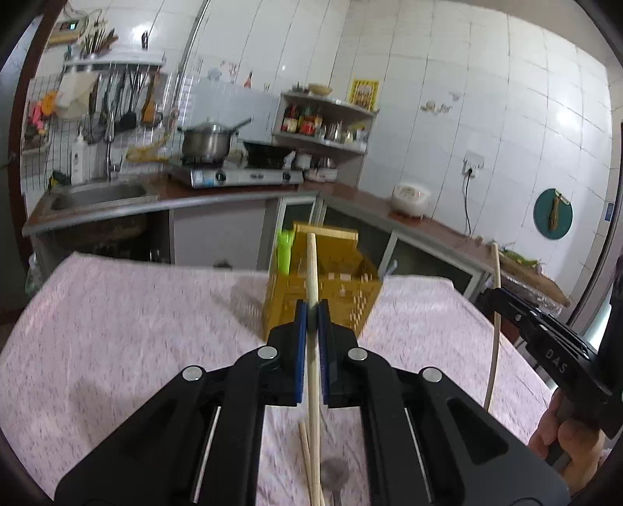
The real-world distance between the surface at 287,293 and the surface at 501,276 is approximately one thousand two hundred six millimetres.
Looking through the camera, the surface at 217,376 is about seventy millimetres away.
The image puts the surface at 501,276 at a depth of nine hundred fifty-one millimetres.
The surface at 447,140 and the surface at 287,293 differ in depth, and the closer of them is the surface at 287,293.
The surface at 212,296 has a depth from the camera of three hundred ninety-four millimetres.
The distance from the camera to the surface at 328,252 comes out to three hundred seventy-five millimetres.
In this image, the depth of the surface at 291,65 is roughly one thousand four hundred seventy-one millimetres.
